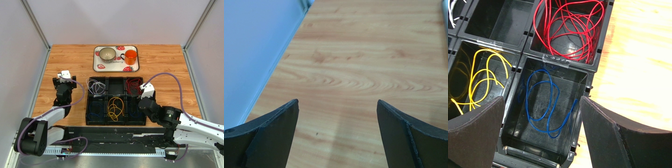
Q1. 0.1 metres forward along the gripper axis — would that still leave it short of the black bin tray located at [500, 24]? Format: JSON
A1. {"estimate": true}

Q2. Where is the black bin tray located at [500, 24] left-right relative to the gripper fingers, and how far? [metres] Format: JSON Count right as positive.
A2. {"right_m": -0.096}

